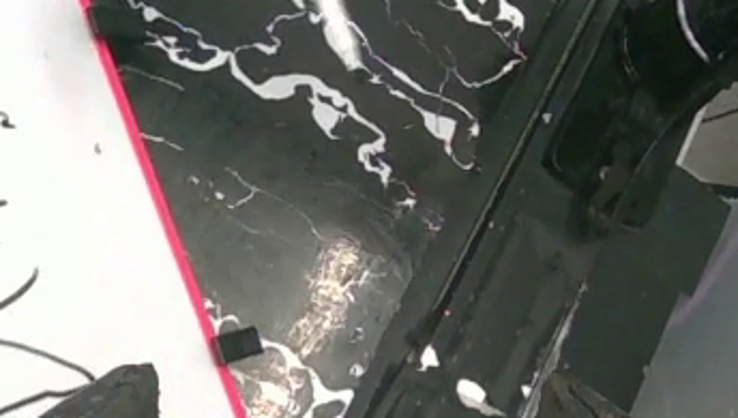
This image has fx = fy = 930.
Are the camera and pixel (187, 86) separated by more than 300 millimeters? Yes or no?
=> Yes
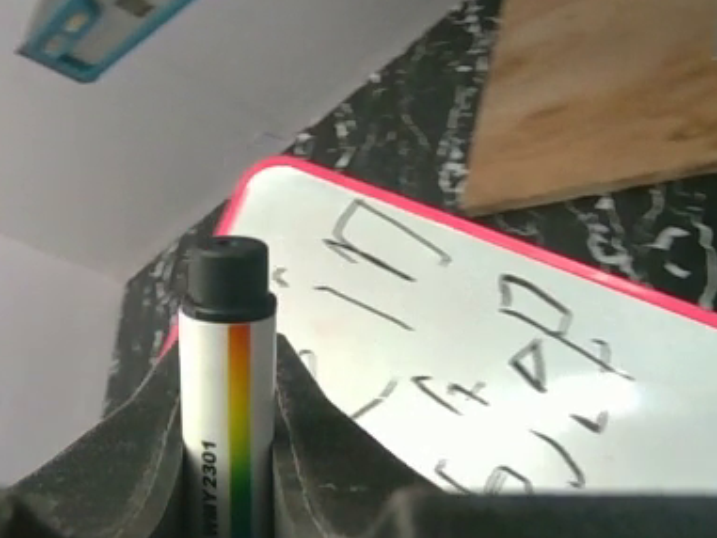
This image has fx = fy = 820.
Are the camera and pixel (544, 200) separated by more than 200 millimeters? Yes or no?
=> Yes
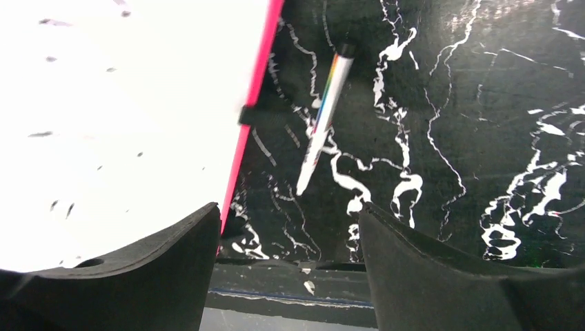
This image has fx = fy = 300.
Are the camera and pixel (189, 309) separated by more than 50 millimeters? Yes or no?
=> Yes
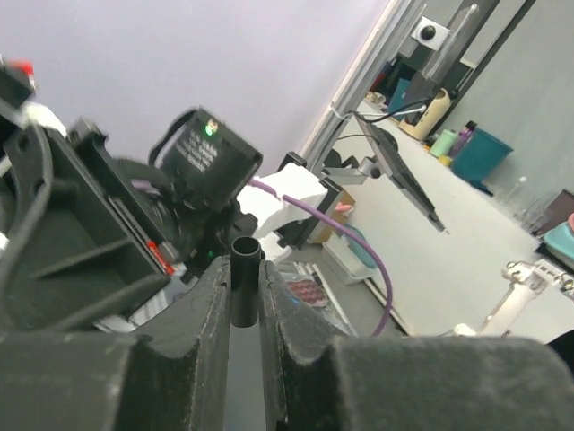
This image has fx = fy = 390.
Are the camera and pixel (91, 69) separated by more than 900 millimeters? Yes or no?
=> No
